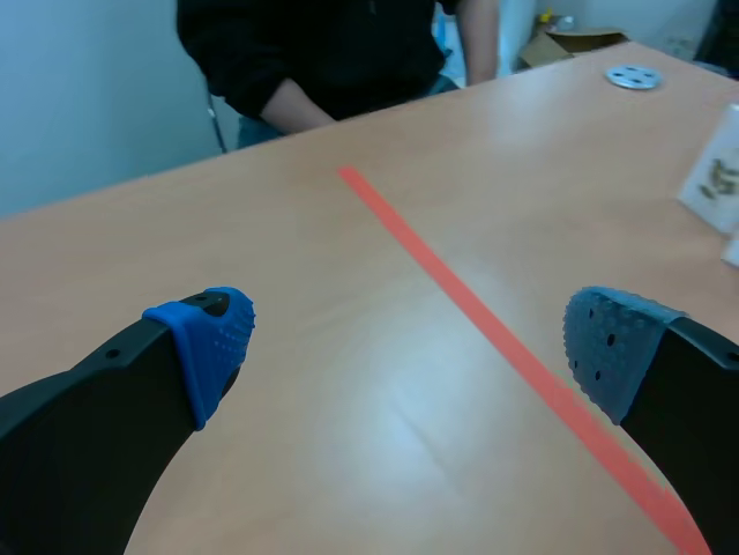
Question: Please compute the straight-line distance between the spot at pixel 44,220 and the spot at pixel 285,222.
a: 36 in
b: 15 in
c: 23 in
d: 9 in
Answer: d

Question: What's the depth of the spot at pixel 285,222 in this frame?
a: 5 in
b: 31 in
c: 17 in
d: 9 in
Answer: c

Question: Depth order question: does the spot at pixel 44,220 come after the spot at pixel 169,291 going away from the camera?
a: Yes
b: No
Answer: a

